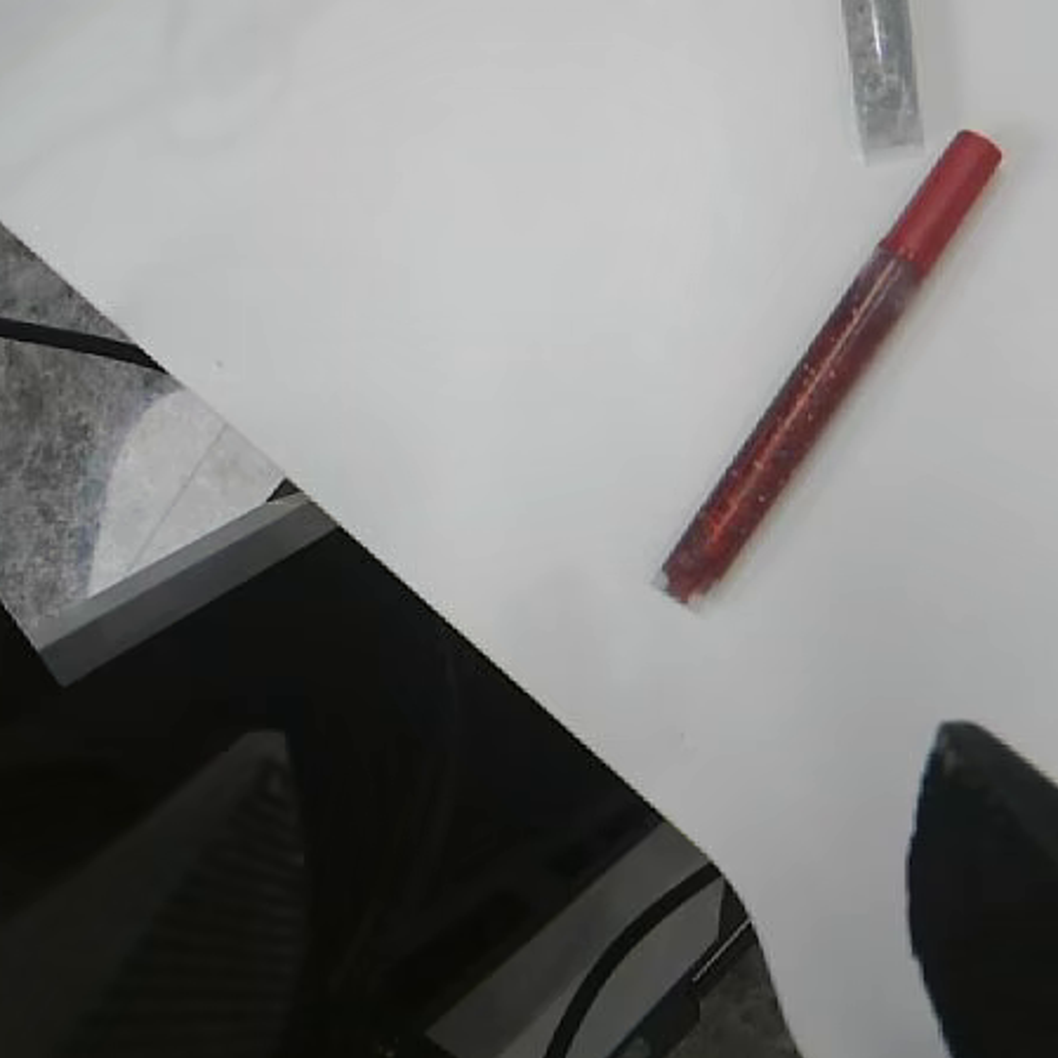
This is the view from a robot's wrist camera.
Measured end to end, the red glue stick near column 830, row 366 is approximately 13cm.
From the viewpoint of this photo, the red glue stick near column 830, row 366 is 28cm away.
